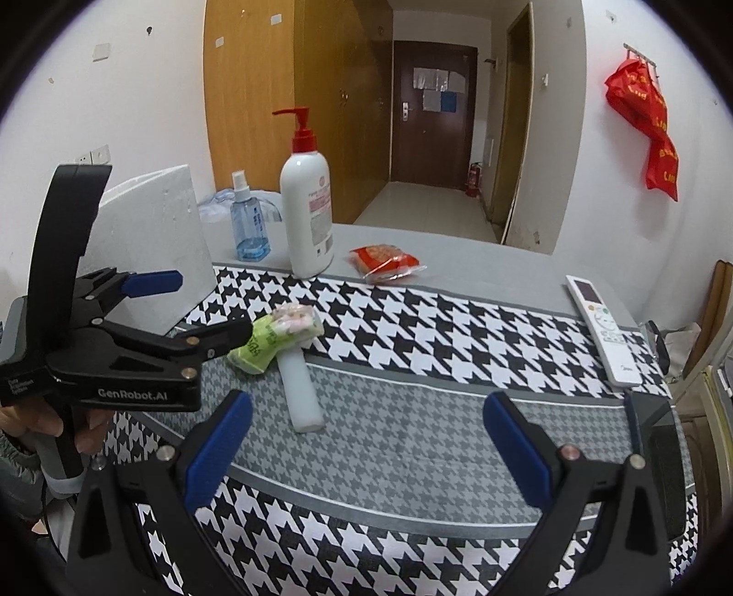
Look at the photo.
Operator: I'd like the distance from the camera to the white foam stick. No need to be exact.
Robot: 20 centimetres
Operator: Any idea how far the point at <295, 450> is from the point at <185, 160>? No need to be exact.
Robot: 158 centimetres
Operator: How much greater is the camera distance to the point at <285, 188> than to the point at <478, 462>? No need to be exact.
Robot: 10 centimetres
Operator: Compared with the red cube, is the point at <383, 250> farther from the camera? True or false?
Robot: no red cube in this image
